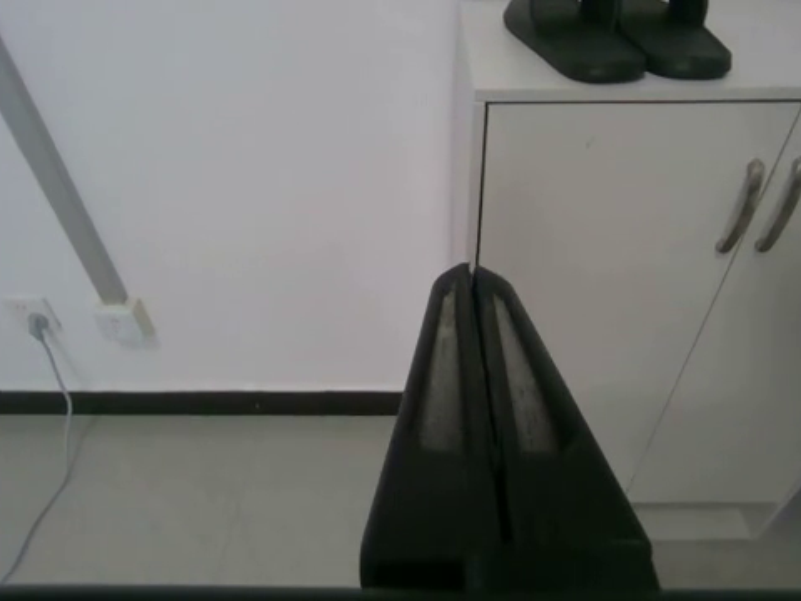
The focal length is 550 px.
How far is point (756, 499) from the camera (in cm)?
85.1
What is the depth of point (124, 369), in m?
1.051
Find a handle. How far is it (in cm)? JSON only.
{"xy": [753, 181], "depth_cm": 46.8}
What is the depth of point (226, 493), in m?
1.014
